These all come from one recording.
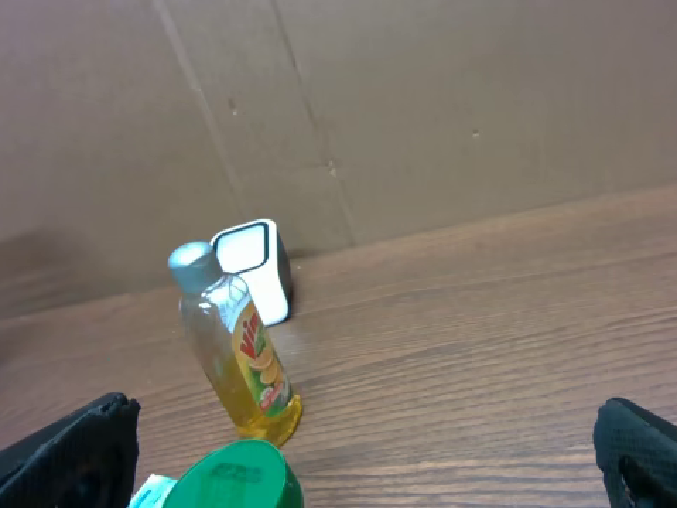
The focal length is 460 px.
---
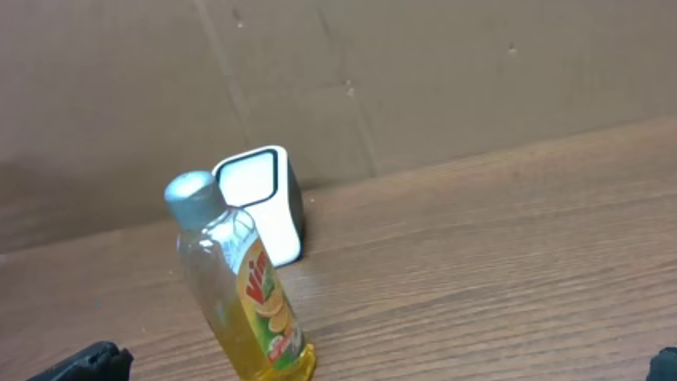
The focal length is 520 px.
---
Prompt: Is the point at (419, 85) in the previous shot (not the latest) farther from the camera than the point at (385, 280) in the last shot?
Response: Yes

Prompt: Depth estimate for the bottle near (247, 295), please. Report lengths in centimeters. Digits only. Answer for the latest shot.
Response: 33

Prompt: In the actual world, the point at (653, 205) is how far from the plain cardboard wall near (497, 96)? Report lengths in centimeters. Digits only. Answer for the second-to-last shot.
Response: 22

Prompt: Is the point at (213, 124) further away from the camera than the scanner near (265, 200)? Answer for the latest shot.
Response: Yes

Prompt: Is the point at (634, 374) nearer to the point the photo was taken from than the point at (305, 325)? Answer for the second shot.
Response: Yes

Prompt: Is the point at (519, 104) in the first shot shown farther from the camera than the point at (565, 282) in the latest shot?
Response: Yes

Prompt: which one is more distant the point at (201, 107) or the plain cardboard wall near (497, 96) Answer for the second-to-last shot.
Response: point at (201, 107)

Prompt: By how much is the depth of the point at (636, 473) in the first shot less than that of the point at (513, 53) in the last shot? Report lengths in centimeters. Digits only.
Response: 47

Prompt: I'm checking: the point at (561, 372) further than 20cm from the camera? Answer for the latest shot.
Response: Yes

